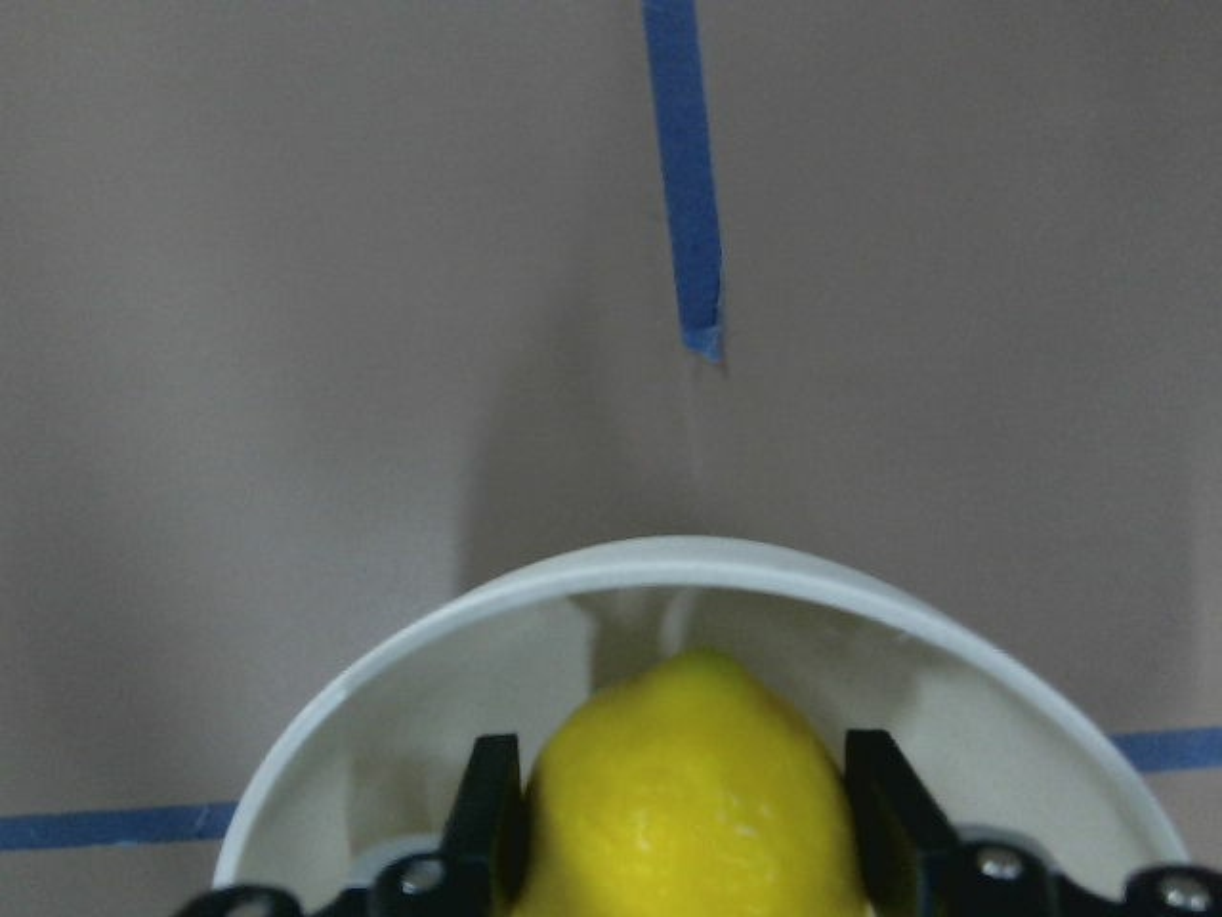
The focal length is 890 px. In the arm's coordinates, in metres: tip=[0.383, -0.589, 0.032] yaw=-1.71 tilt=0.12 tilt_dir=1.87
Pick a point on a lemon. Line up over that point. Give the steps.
Lemon: pixel (684, 797)
Going straight down, the gripper lands at: (680, 778)
Error right in the image ~ 0.002 m
Error up in the image ~ 0.009 m (measured parallel to the ground, though from here the point appears below the landing spot)
Image right, in the arm's axes = (cos(yaw), sin(yaw)) = (cos(-1.71), sin(-1.71)) = (-0.139, -0.990)
Image up, in the arm's axes = (-sin(yaw), cos(yaw)) = (0.990, -0.139)
Move = error right * image right + error up * image up = 0.002 * (-0.139, -0.990) + 0.009 * (0.990, -0.139) = (0.009, -0.003) m
New position = tip + move = (0.383, -0.589) + (0.009, -0.003) = (0.392, -0.592) m
Distance to move = sqrt(0.009**2 + (-0.003)**2) = 0.009 m
Lined up to begin with (within 0.02 m)? 0.009 < 0.02, so yes
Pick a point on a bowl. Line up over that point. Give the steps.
Bowl: pixel (363, 772)
Going straight down, the gripper lands at: (680, 778)
Error right in the image ~ -0.060 m
Error up in the image ~ -0.002 m
Image right, in the arm's axes = (cos(yaw), sin(yaw)) = (cos(-1.71), sin(-1.71)) = (-0.139, -0.990)
Image up, in the arm's axes = (-sin(yaw), cos(yaw)) = (0.990, -0.139)
Move = error right * image right + error up * image up = -0.060 * (-0.139, -0.990) + (-0.002) * (0.990, -0.139) = (0.006, 0.060) m
New position = tip + move = (0.383, -0.589) + (0.006, 0.060) = (0.389, -0.529) m
Distance to move = sqrt(0.006**2 + 0.060**2) = 0.060 m
Lined up to begin with (within 0.02 m)? 0.060 >= 0.02, so no
